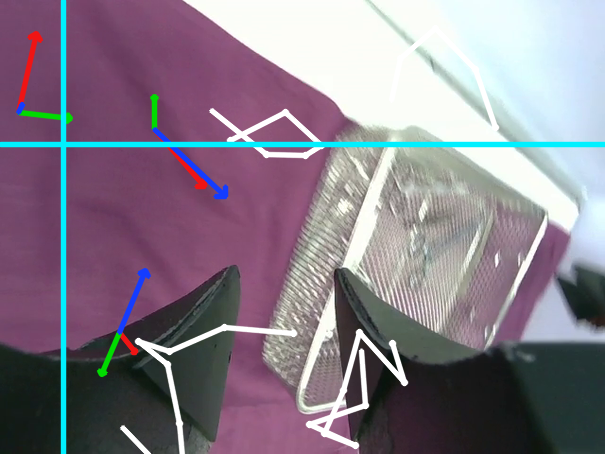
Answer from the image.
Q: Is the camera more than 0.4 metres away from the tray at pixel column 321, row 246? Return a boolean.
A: false
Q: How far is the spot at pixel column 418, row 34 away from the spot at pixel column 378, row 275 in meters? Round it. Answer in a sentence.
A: The distance is about 0.24 metres.
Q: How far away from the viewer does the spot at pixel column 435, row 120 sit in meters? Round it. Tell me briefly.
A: Roughly 0.38 metres from the viewpoint.
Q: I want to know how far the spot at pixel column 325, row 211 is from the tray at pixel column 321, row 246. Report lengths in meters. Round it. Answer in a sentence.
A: They're about 0.03 metres apart.
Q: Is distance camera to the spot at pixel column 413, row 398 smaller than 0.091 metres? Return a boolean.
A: true
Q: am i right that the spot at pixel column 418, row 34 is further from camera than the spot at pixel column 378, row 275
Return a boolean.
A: false
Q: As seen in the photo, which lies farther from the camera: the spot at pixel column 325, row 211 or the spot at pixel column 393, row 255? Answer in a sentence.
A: The spot at pixel column 393, row 255 lies farther out.
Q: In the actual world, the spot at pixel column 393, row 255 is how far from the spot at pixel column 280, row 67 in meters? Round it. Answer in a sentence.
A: That's roughly 0.25 metres.
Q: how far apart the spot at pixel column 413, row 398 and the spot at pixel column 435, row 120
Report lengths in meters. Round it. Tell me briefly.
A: About 0.38 metres, straight-line.
